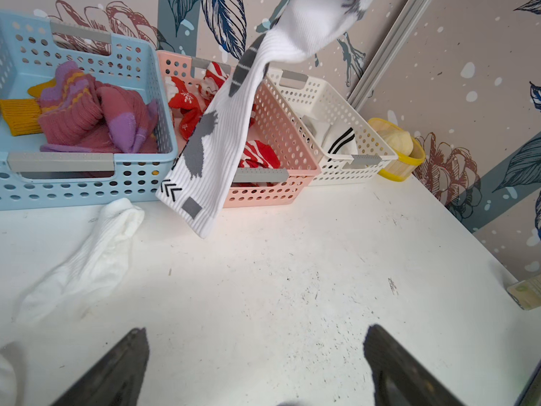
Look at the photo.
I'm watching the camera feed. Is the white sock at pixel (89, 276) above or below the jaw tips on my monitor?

above

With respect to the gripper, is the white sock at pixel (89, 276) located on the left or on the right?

left

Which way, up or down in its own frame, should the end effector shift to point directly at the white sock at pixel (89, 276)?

down

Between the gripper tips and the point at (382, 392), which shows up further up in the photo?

the gripper tips

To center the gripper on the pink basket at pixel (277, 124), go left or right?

right

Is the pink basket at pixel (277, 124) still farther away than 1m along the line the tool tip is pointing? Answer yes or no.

no

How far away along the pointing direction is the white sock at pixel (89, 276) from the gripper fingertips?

11.3cm

